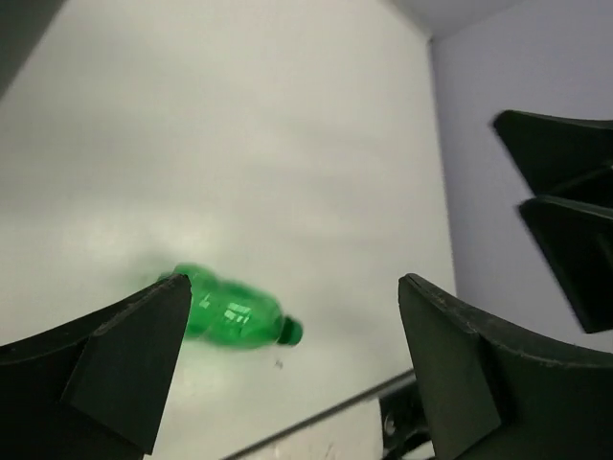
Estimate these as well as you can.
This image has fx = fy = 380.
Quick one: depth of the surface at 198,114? About 394 mm.
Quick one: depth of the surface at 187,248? About 362 mm.
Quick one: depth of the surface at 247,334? About 351 mm.
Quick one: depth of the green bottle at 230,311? About 338 mm.
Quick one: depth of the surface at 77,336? About 82 mm.
